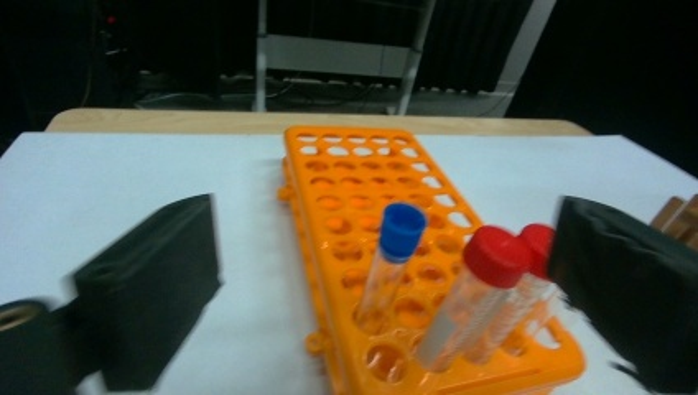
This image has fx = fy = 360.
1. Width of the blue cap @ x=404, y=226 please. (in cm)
1.4 cm
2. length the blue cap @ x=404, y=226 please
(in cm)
2.2 cm
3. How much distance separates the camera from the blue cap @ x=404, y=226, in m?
0.134 m
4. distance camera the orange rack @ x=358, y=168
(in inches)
11.1 in
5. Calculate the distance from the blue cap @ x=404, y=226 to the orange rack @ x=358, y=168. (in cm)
15.3 cm
